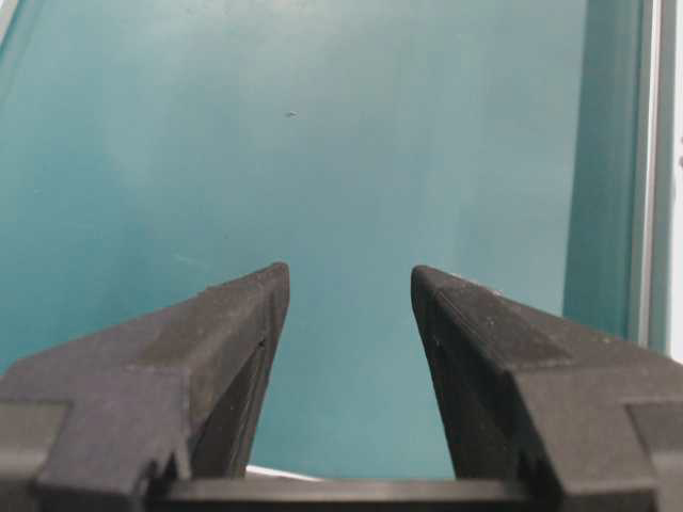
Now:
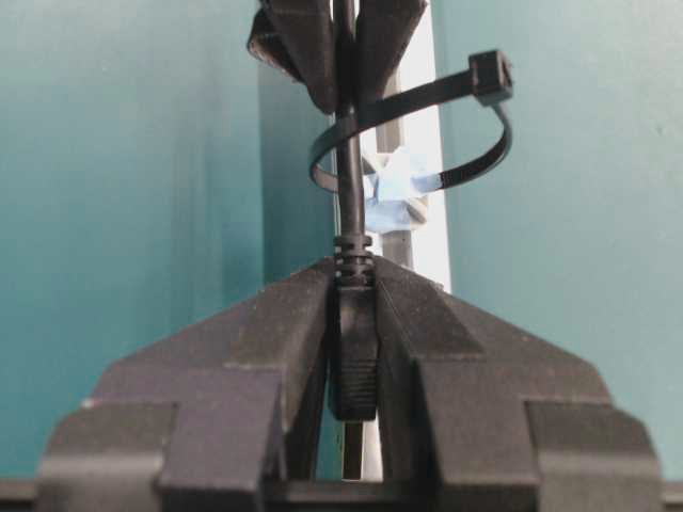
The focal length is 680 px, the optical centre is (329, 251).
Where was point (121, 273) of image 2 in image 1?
[451, 194]
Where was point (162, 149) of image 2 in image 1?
[498, 107]
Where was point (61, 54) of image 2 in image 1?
[425, 18]
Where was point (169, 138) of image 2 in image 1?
[504, 99]
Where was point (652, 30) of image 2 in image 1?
out of view
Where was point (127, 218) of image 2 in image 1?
[462, 152]
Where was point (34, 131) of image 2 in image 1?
[396, 71]
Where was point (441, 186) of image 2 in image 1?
out of view
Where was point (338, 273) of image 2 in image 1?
moved
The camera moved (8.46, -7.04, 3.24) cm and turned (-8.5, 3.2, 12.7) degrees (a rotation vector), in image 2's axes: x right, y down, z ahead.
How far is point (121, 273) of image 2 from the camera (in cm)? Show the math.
Same point in image 1: (451, 194)
Lens distortion: small
Without the rotation = (451, 194) rotated by (8.5, -3.2, -12.7) degrees = (388, 70)
Shift in x = 388 - 121 = 267 px
Pixels from centre = 388 - 329 = 59 px
Depth = (focal length × move right - pixels from centre × move ahead) / shift = (680 × 8.46 - 59 × 3.24) / 267 = (5752.8 - 191.16) / 267 = 5561.64 / 267 = 20.8 cm
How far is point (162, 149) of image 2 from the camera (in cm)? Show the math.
Same point in image 1: (498, 107)
Lens distortion: small
Without the rotation = (498, 107) rotated by (8.5, -3.2, -12.7) degrees = (417, -31)
Shift in x = 417 - 162 = 255 px
Pixels from centre = 417 - 329 = 88 px
Depth = (focal length × move right - pixels from centre × move ahead) / shift = (680 × 8.46 - 88 × 3.24) / 255 = (5752.8 - 285.12) / 255 = 5467.68 / 255 = 21.4 cm
